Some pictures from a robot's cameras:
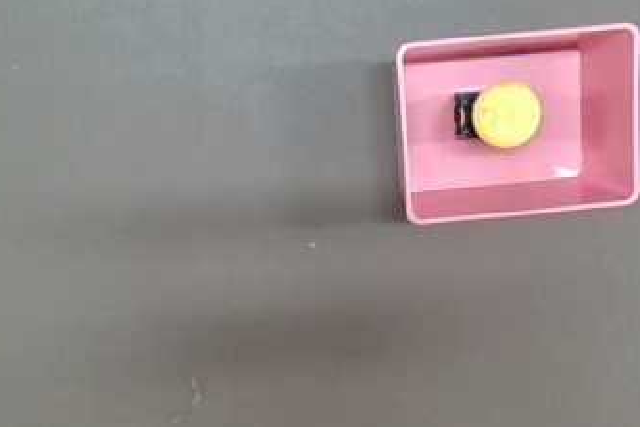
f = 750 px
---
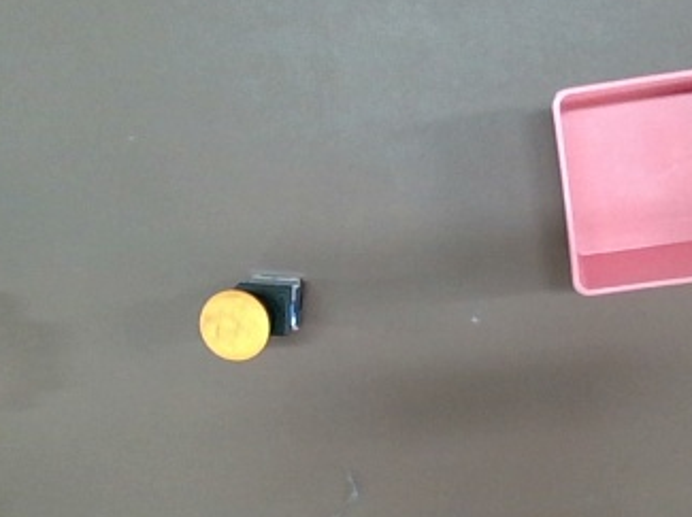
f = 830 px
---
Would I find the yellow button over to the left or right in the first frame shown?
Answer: right
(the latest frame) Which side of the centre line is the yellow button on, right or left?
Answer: left
